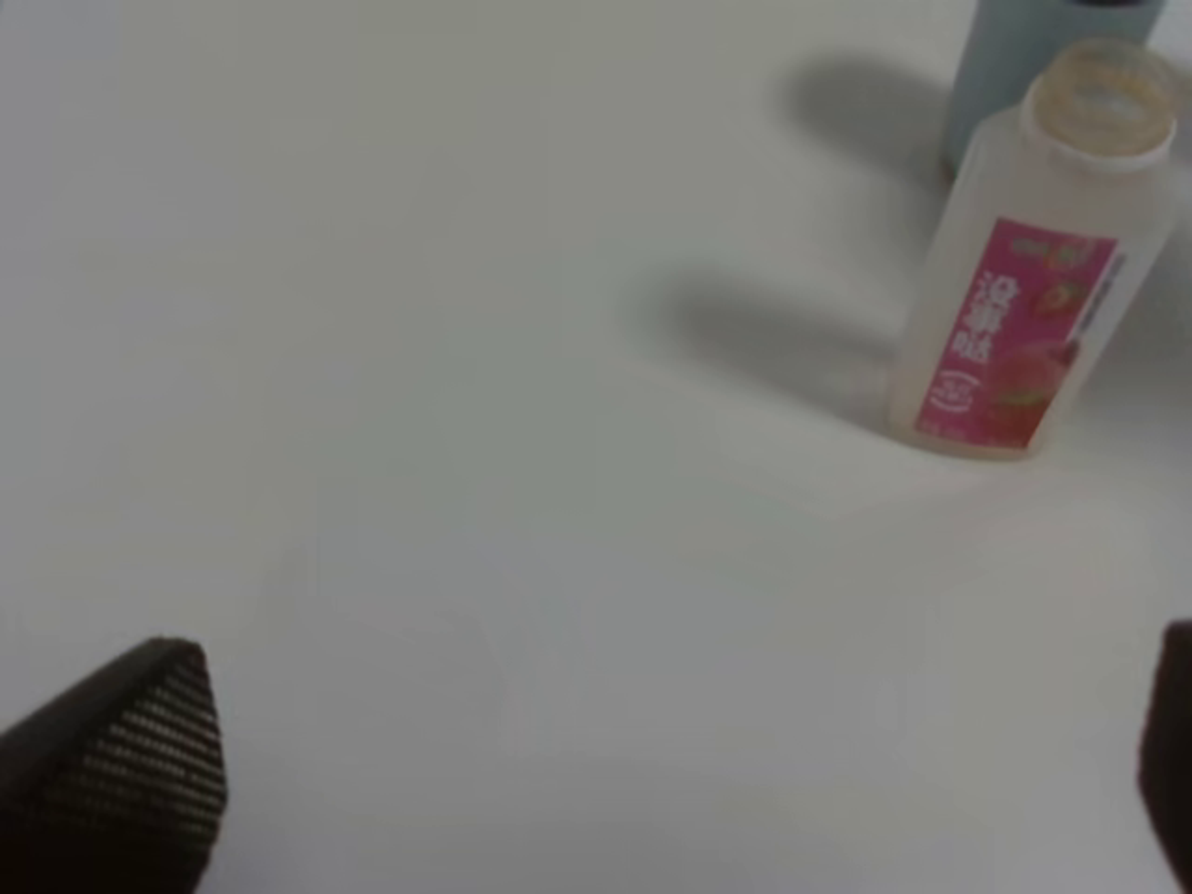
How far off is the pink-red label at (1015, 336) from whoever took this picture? 34.8 cm
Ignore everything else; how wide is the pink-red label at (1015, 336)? 3.8 cm
